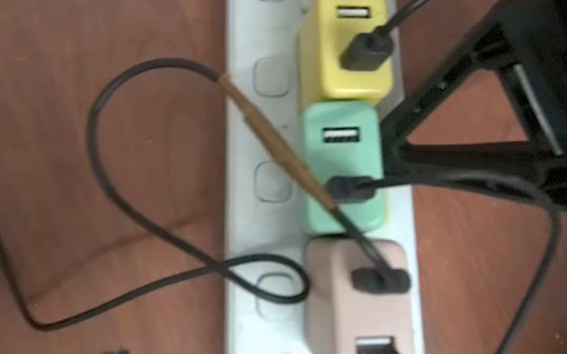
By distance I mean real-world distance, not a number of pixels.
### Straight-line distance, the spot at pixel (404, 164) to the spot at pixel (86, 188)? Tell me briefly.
Roughly 14.0 centimeters.

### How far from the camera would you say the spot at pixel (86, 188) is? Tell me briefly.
It's about 22.1 centimeters away.

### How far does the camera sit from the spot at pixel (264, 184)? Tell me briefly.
21.5 centimeters, roughly.

